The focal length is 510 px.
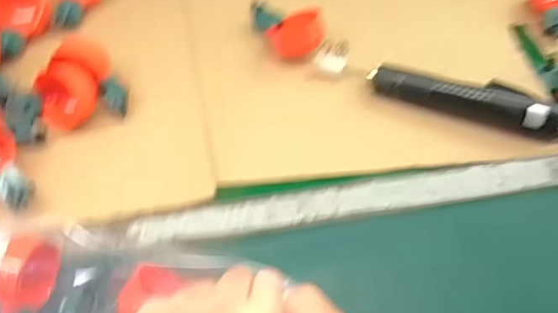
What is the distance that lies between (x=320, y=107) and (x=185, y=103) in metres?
0.15

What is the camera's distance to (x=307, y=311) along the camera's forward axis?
0.35 m

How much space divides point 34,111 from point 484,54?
0.55 meters

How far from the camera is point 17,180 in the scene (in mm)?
456

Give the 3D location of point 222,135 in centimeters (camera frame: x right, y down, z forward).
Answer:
(-6.1, -2.2, 53.8)

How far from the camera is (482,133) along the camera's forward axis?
1.826ft

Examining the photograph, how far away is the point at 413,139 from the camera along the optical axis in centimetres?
54.8

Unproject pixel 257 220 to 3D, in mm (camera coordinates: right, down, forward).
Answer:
(-22, 61, 483)

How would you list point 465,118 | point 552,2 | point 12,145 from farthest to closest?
point 552,2 > point 465,118 > point 12,145

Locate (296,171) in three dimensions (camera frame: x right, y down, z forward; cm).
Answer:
(1.6, 1.6, 52.4)

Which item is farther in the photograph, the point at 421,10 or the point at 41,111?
the point at 421,10

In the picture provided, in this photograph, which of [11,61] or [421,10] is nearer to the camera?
[11,61]

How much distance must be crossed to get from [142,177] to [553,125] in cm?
43.8

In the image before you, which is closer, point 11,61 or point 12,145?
point 12,145

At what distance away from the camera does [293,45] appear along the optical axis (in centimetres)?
60.7

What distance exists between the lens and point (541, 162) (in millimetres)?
548

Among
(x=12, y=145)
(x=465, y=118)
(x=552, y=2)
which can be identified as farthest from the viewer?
(x=552, y=2)

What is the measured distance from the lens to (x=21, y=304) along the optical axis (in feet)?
1.30

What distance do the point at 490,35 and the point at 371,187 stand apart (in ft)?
1.03

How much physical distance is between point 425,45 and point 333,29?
12.7cm

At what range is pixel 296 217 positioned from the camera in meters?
0.49

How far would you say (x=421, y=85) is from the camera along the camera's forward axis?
57.8 centimetres

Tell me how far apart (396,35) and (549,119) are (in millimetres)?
250
